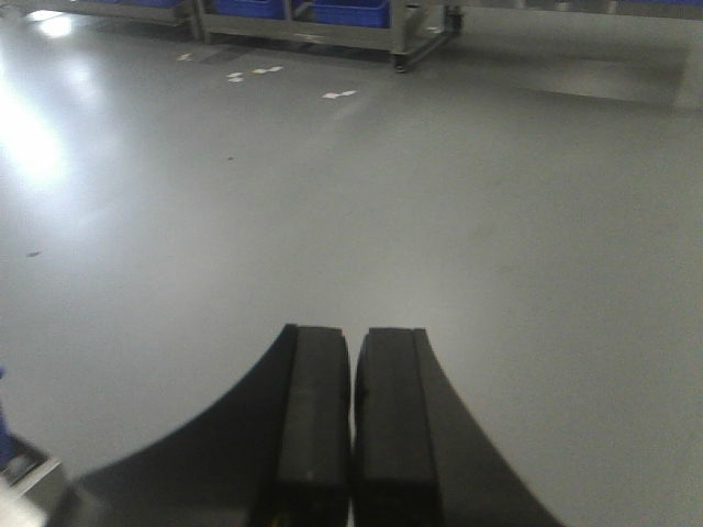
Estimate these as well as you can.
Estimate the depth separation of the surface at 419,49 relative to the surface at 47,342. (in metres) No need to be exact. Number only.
1.4
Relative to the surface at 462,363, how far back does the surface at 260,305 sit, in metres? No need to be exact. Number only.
0.2
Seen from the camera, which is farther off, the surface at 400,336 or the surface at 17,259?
surface at 17,259
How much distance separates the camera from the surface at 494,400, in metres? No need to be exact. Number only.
1.2
